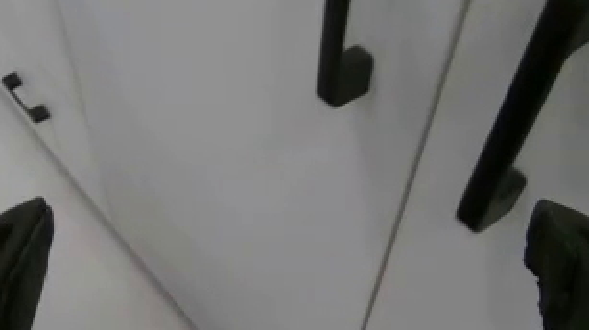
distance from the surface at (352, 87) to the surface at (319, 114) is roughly 2.0 inches
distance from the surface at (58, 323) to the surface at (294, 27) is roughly 27.2 inches
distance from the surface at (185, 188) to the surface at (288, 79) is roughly 10.0 inches
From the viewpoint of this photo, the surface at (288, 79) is 13.1 inches away.
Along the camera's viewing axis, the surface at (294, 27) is 12.1 inches out.
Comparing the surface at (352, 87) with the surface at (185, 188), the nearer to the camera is the surface at (352, 87).
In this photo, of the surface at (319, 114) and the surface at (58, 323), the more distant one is the surface at (58, 323).
